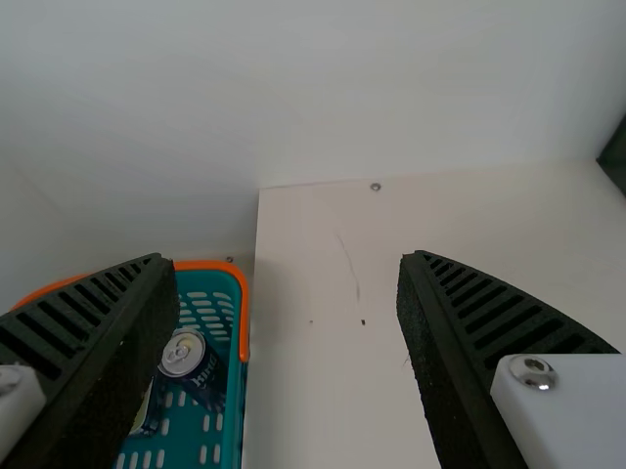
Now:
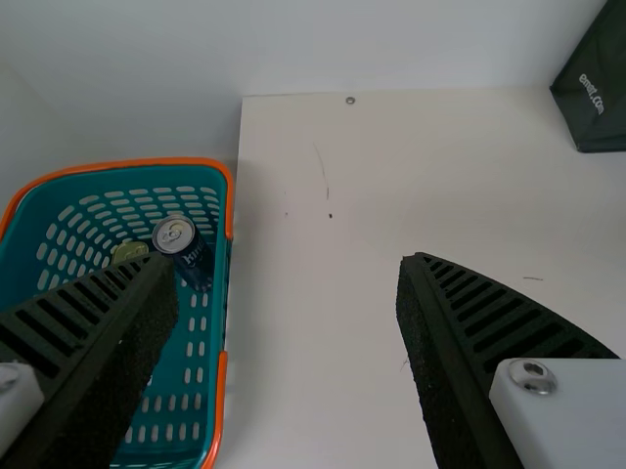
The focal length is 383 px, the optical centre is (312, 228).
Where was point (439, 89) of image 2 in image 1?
[472, 169]
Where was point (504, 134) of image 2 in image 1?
[554, 215]
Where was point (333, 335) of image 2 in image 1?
out of view
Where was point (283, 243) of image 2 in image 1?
[308, 359]
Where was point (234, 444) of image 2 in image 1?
out of view
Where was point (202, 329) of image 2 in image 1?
[216, 461]
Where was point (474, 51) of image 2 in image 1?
[508, 128]
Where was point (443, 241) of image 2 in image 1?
hidden
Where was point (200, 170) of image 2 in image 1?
[211, 275]
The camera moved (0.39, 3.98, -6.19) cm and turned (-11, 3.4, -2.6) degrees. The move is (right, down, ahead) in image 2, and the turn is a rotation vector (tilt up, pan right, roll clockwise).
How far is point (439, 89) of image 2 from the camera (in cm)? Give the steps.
In image 1: (472, 169)
Lens distortion: small
With the camera's turn undone = (472, 169) rotated by (11, -3.4, 2.6) degrees = (457, 100)
Shift in x = 457 - 439 = 18 px
Pixels from centre = 457 - 312 = 145 px
Depth = (focal length × move right - pixels from centre × move ahead) / shift = (383 × 0.39 - 145 × (-6.19)) / 18 = (149.37 - (-897.55)) / 18 = 1046.92 / 18 = 58.2 cm
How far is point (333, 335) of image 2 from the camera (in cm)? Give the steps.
In image 1: out of view, so can't triangulate
Estimated depth ≈ 43.2 cm
